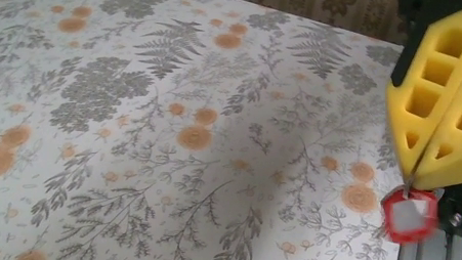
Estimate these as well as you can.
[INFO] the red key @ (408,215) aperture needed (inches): 0.8
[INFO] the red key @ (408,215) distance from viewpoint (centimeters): 16.0
